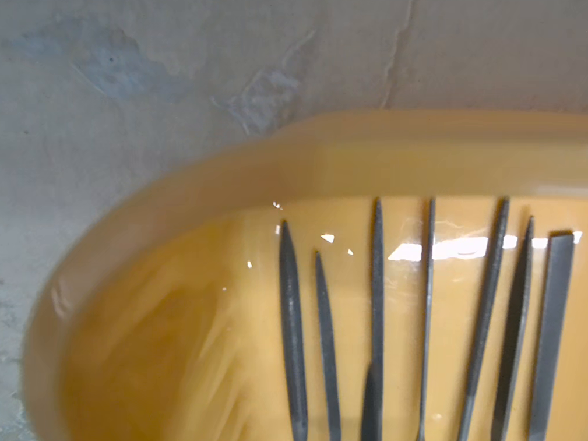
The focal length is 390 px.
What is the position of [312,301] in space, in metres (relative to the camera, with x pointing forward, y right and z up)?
(0.127, 0.007, -0.025)

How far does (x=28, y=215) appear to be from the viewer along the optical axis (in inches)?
5.31

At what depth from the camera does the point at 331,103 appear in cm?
10.3

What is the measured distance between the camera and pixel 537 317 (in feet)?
0.376

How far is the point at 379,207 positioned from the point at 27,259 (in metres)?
0.112

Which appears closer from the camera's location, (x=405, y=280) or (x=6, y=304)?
(x=405, y=280)

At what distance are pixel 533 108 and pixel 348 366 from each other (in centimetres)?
9.8

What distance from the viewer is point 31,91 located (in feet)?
0.386

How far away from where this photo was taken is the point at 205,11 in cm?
10.1

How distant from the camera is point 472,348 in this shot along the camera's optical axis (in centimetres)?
12.4

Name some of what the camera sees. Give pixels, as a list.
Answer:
- tray (435, 150)

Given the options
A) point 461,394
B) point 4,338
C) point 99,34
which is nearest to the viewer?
point 99,34

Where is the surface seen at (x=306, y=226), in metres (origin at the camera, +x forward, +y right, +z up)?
(0.117, 0.005, -0.002)

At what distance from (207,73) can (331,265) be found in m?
0.059

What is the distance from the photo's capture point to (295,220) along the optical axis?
0.116m

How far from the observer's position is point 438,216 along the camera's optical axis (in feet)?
0.353

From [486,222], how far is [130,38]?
102 millimetres

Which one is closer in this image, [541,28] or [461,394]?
[541,28]
